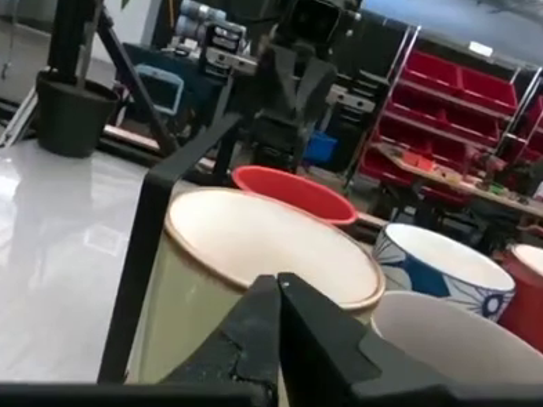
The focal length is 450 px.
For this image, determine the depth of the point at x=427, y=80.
Roughly 4.556 m.

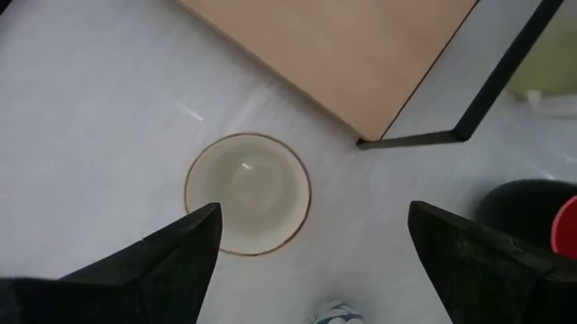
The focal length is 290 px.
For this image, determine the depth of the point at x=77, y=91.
Roughly 0.321 m.

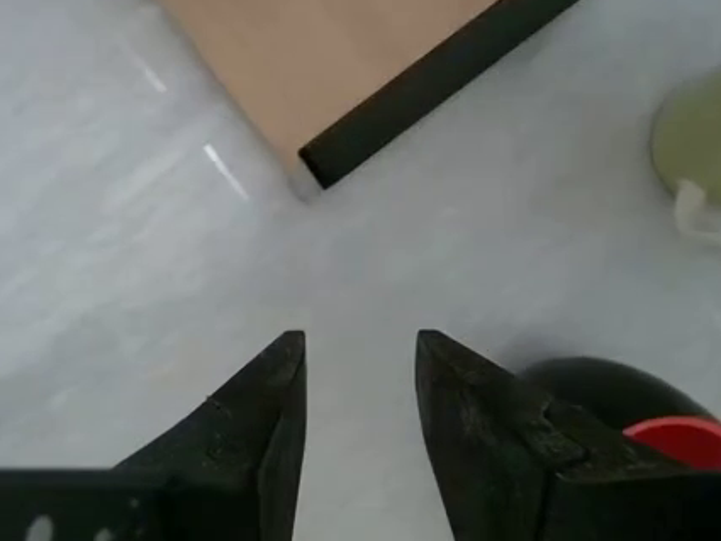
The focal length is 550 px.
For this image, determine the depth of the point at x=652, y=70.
Roughly 0.336 m.

